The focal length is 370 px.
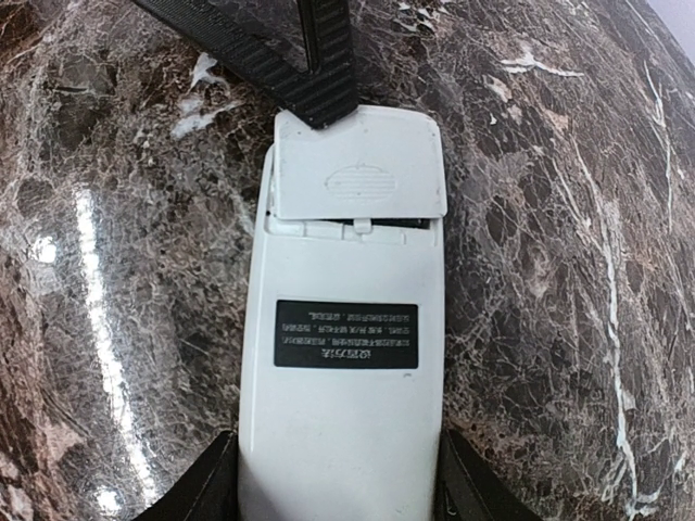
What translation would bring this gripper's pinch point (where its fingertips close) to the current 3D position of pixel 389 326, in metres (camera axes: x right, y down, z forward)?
(0.013, -0.035, 0.000)

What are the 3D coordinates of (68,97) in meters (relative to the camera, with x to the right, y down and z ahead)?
(-0.109, -0.067, 0.114)

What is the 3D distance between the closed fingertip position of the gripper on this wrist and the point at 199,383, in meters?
0.044

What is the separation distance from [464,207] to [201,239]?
9.1cm

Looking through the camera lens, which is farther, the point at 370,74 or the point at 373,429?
the point at 370,74

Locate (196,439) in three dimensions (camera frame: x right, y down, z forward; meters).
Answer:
(-0.042, 0.052, 0.095)

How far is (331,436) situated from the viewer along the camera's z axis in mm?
85

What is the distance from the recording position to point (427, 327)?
95 mm

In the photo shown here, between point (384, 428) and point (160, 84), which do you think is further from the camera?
point (160, 84)

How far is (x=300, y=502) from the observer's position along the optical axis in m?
0.080

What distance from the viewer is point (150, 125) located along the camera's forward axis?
0.117m

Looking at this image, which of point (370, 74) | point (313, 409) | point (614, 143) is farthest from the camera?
point (614, 143)

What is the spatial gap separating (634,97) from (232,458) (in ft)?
0.986

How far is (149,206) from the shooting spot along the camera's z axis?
0.110 meters

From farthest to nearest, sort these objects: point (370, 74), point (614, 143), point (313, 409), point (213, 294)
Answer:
point (614, 143) > point (370, 74) > point (213, 294) > point (313, 409)

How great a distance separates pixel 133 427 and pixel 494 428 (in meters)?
0.117

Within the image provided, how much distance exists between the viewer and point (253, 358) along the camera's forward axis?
0.290 ft

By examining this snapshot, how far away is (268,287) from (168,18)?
0.240ft

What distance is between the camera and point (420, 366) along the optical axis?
9.2 centimetres

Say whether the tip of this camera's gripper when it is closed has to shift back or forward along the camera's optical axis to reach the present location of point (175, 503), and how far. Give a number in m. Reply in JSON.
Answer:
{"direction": "back", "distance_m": 0.033}

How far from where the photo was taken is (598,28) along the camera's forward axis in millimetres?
199

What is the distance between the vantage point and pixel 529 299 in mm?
125

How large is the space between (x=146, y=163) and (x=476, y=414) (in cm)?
14.0

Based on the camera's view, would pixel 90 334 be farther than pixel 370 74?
No

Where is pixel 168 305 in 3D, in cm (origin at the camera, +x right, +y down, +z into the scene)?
(-5.1, 1.3, 10.4)

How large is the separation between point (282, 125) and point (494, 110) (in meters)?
0.102

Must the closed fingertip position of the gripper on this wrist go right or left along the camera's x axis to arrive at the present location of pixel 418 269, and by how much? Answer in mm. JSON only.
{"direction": "right", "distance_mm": 21}
